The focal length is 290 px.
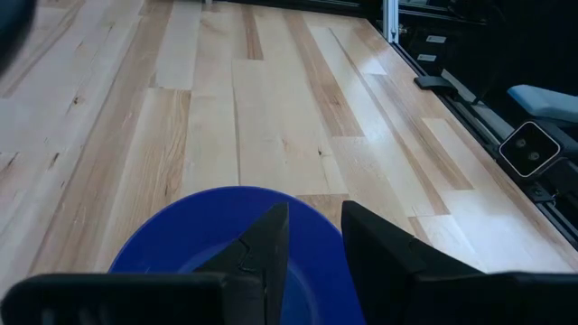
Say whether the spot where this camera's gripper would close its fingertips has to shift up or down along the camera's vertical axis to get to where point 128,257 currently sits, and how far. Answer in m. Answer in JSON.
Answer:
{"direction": "down", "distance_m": 0.025}

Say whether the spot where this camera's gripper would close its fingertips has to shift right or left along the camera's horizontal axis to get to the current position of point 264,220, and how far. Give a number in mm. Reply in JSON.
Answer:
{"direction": "left", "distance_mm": 18}

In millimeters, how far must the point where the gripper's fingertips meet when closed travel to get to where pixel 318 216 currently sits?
56

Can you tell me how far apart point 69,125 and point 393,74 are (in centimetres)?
39.5

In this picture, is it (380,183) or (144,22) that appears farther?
(144,22)

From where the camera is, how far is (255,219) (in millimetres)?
181

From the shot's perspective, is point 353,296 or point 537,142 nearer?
point 353,296

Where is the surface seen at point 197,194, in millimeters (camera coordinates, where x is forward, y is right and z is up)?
(162, -52, -16)

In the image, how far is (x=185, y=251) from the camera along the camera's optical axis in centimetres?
16.8

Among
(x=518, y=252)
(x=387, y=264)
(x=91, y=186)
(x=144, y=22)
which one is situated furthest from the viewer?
(x=144, y=22)

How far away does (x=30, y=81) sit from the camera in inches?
11.08

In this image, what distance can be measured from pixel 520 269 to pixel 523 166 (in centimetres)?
11.3

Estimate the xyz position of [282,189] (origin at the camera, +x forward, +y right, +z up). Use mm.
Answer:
(239, -7, -20)

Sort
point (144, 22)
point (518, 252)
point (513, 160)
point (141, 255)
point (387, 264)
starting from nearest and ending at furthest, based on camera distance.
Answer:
point (387, 264)
point (141, 255)
point (518, 252)
point (513, 160)
point (144, 22)

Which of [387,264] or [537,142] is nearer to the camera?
[387,264]

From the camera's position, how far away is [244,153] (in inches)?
10.27

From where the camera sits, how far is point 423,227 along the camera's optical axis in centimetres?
23.3

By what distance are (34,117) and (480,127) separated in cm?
46.2

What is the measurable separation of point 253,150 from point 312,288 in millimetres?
134

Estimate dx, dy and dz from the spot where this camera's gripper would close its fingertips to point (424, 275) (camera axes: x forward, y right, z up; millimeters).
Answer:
(-53, 16, -3)

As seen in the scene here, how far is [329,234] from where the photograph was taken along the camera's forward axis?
16.3 cm

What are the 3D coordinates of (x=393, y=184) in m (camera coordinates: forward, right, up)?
(0.263, 0.092, -0.018)

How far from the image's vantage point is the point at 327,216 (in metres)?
0.23

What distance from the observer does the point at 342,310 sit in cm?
15.3

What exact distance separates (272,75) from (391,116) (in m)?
0.15

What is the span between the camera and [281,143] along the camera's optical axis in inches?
10.95

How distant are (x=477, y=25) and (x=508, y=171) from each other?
490 millimetres
